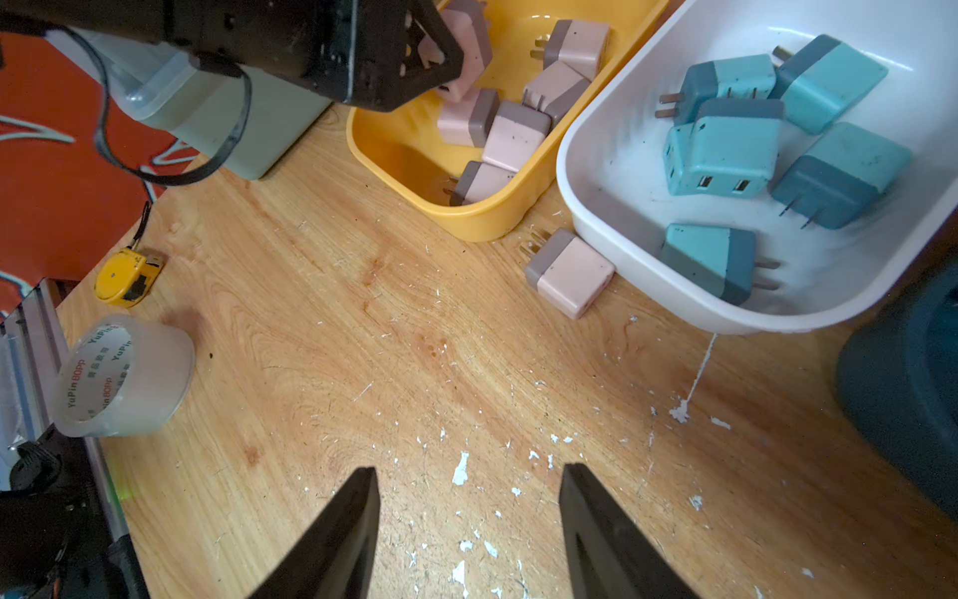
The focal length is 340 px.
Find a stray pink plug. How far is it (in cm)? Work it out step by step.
Position in the image: (570, 272)
Edges: (540, 294), (582, 241)
Apparent span = sqrt((582 - 540)**2 + (294 - 241)**2) = 68 px
True span ~ 4.3 cm
Distance from the camera = focal length * true span / apparent span = 340 * 4.3 / 68 = 21.5 cm
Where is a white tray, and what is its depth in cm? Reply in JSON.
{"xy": [611, 171], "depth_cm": 25.8}
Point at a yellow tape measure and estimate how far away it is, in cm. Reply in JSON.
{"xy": [127, 275], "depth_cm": 35.6}
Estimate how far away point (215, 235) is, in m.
0.37
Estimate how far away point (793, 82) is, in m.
0.22
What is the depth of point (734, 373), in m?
0.20
